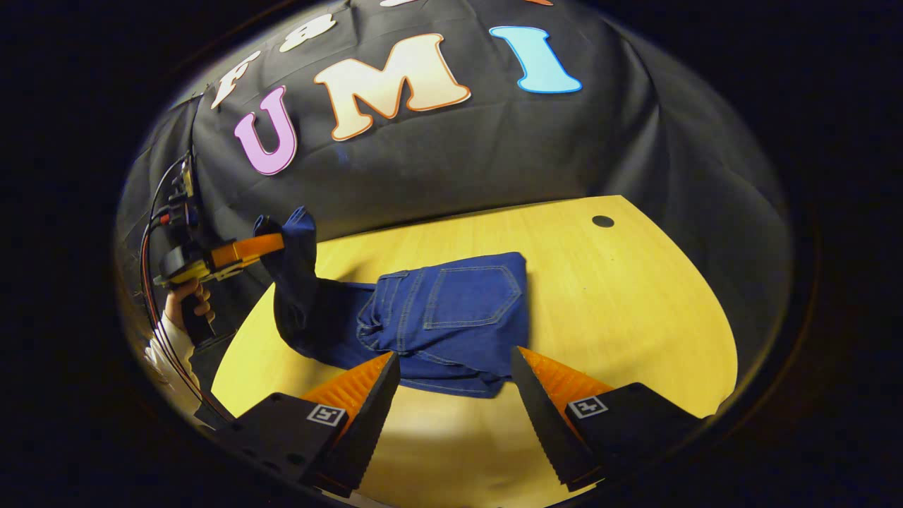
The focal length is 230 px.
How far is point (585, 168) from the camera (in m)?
0.516
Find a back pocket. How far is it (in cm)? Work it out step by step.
Location: (475, 293)
Opposite edges: (429, 299), (521, 294)
Size in pixels = √((521 − 429)² + (299 − 294)²) = 92 px
Actual size ≈ 13.2 cm
Distance from the camera = focal length × actual size ÷ size in pixels = 230 × 13.2 ÷ 92 = 33.0 cm
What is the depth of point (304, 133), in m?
0.466
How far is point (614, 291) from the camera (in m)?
0.312
